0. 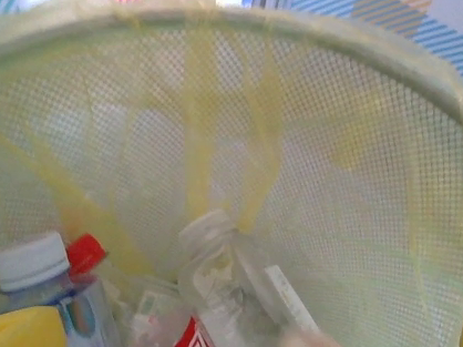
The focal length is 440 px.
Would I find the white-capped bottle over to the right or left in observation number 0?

Left

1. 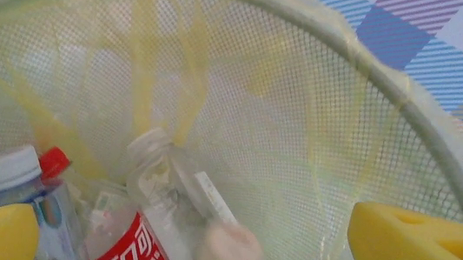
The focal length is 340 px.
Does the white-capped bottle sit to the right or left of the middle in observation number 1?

Left

